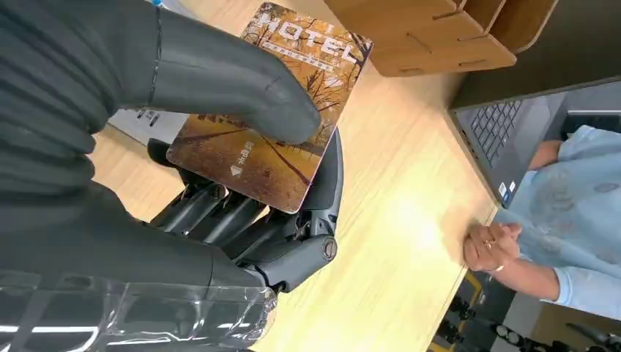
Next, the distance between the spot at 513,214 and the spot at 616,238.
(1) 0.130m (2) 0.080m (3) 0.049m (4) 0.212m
(4)
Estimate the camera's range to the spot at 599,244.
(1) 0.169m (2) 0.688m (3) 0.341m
(2)
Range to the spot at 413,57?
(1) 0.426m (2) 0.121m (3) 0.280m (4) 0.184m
(3)
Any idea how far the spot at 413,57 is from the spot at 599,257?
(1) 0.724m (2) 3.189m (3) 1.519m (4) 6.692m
(1)
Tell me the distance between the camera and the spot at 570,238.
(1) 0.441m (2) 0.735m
(2)
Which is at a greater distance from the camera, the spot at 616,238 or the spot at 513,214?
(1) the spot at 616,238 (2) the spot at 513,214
(2)
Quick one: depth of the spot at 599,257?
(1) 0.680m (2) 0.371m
(1)
